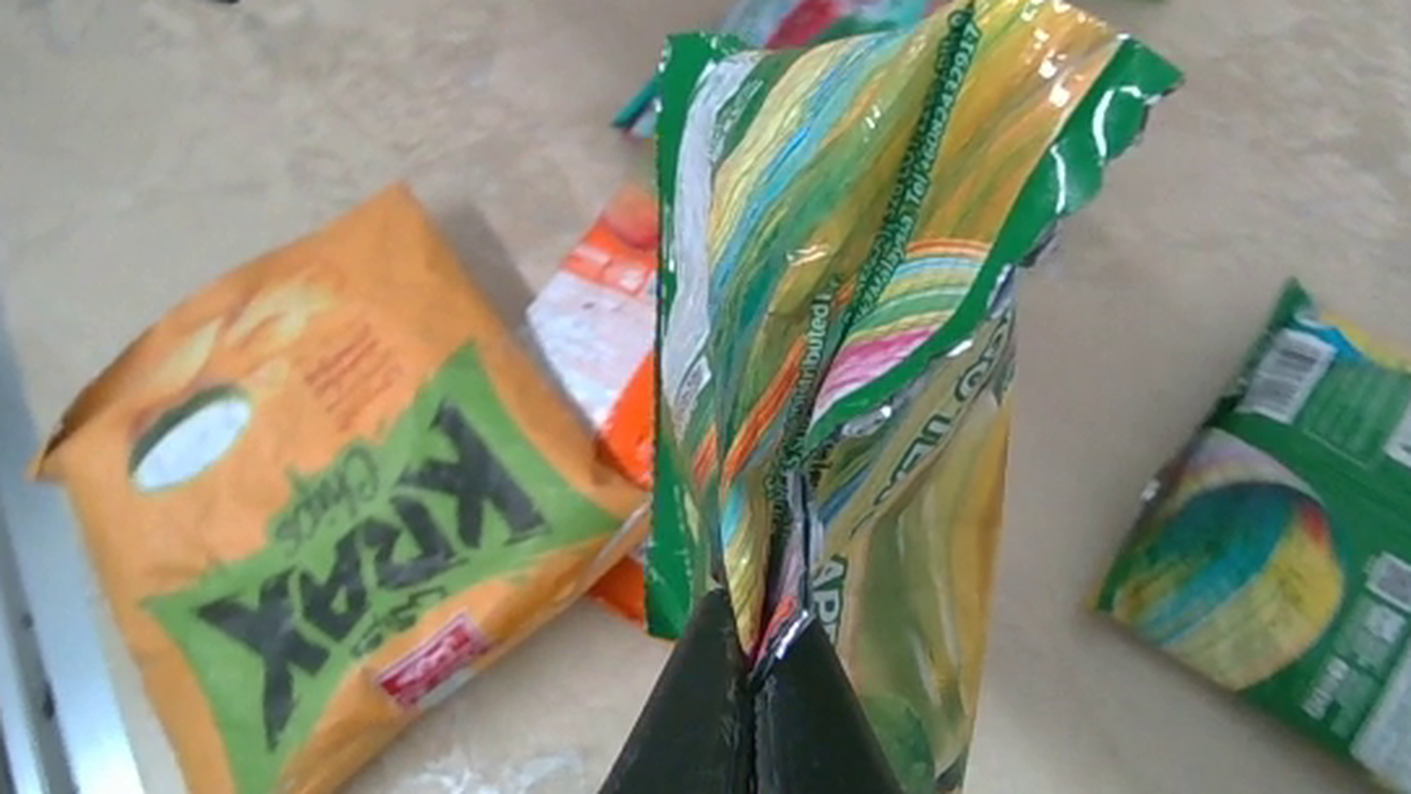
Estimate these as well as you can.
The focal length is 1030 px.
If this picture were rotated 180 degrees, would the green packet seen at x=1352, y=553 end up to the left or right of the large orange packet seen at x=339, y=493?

Left.

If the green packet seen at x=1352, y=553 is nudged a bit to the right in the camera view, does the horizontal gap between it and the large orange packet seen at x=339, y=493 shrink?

No.

